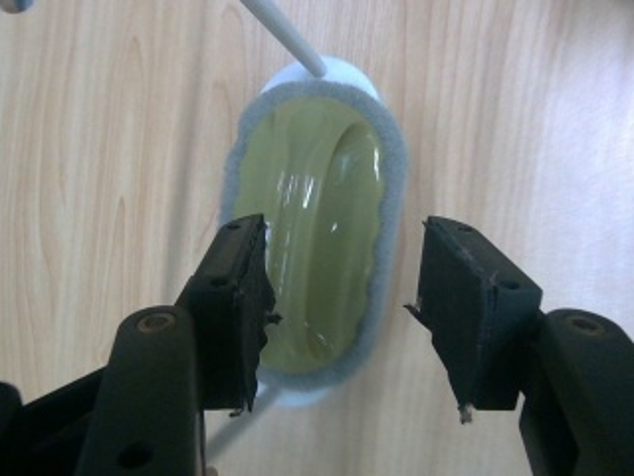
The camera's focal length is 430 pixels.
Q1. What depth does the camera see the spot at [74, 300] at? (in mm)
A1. 276

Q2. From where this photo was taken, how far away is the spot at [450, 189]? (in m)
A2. 0.210

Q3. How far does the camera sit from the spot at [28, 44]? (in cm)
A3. 27.7

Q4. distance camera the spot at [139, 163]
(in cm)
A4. 25.7

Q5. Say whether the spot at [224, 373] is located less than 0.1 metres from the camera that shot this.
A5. yes

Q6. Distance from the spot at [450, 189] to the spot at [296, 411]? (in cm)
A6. 14.5

